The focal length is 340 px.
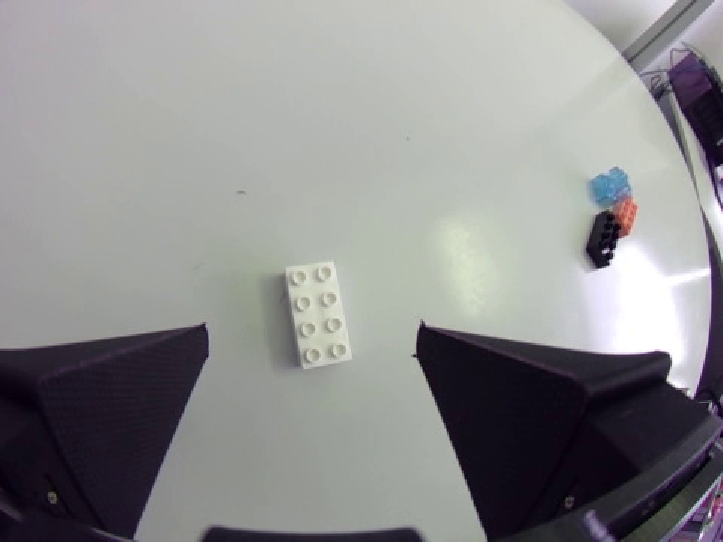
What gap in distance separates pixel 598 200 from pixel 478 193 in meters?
0.204

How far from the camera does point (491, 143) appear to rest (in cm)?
30.5

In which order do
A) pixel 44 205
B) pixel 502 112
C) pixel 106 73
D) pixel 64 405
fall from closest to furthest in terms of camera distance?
pixel 64 405, pixel 44 205, pixel 106 73, pixel 502 112

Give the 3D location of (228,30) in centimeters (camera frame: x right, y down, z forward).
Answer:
(-12.0, -23.0, 25.0)

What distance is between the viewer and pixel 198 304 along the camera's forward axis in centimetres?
20.3

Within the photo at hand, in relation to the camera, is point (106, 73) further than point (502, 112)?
No

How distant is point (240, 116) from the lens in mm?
236

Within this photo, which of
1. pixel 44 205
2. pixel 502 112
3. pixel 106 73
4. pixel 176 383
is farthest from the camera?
pixel 502 112

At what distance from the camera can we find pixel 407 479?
0.220m

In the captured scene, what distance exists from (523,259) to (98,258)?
343 mm

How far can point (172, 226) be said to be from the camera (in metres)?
0.207

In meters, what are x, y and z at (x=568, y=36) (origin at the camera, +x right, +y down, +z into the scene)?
(0.433, -0.435, 0.461)

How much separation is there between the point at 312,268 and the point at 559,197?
0.920 ft

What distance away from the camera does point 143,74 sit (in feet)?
0.716

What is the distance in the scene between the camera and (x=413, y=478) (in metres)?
0.221

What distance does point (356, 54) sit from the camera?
0.282 meters

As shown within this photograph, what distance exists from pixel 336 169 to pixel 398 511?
266mm

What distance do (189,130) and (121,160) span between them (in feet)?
0.194

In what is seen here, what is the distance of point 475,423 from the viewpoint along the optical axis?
0.263 feet

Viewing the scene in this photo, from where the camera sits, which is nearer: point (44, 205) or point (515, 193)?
point (44, 205)

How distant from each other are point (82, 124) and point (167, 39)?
0.118 meters

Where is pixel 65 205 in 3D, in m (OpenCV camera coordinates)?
(-0.220, -0.046, 0.182)

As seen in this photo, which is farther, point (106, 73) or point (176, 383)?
point (106, 73)
